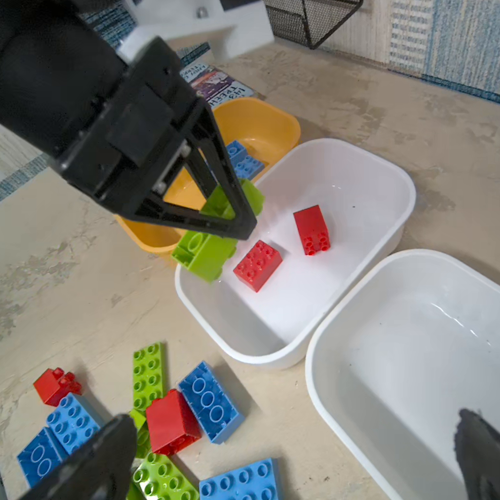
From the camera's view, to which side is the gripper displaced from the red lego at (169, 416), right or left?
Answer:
right
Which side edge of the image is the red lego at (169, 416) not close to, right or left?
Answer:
right
